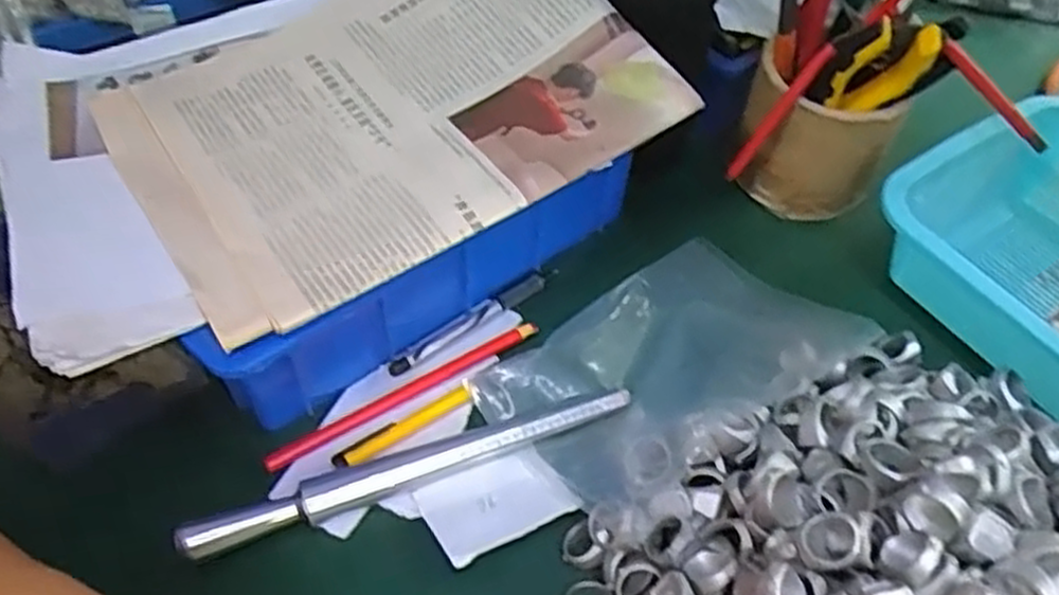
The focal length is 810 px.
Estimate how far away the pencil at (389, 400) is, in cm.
46.3
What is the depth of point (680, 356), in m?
0.454
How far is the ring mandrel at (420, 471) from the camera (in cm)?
42.9
